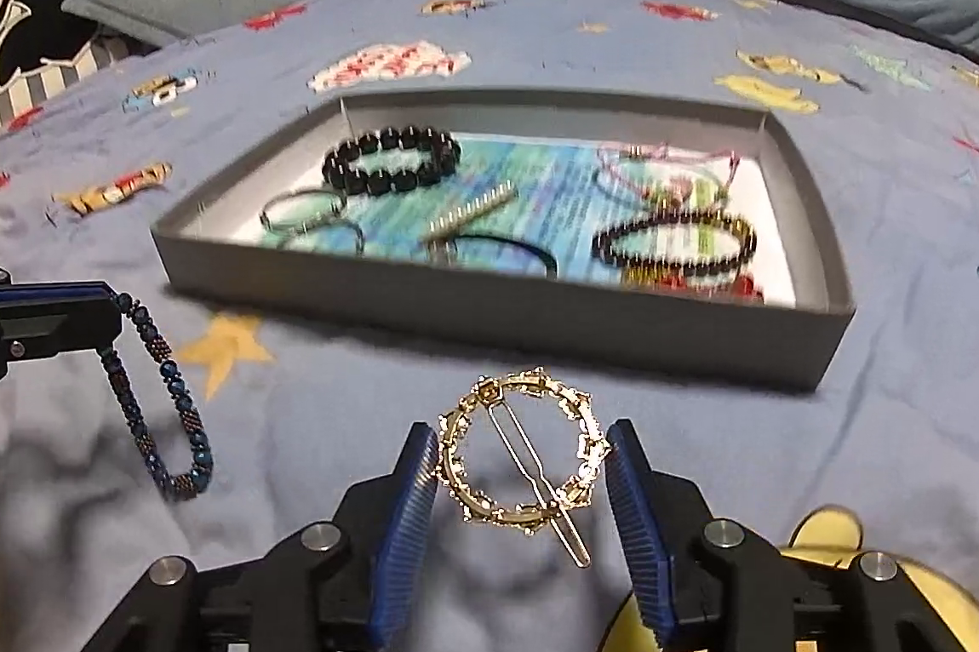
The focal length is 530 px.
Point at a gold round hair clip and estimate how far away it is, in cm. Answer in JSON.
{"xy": [554, 503], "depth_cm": 11.3}
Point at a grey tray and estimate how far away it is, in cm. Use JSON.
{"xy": [630, 326], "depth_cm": 16.2}
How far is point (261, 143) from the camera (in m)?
0.282
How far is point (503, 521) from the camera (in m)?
0.114
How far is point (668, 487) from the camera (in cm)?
9.2
